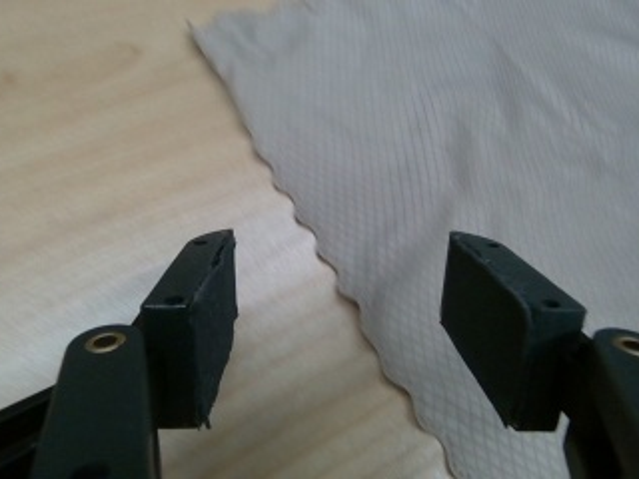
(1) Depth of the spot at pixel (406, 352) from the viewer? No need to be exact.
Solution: 5 inches
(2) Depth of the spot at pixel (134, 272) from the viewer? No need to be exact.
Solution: 5 inches
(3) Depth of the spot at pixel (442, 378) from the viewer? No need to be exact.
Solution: 5 inches
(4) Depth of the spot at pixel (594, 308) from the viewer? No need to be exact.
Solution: 5 inches
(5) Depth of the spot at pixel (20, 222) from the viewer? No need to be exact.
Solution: 5 inches
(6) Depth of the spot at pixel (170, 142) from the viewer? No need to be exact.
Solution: 5 inches
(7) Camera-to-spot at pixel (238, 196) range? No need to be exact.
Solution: 5 inches
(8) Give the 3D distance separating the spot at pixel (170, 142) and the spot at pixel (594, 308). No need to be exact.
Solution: 6 inches
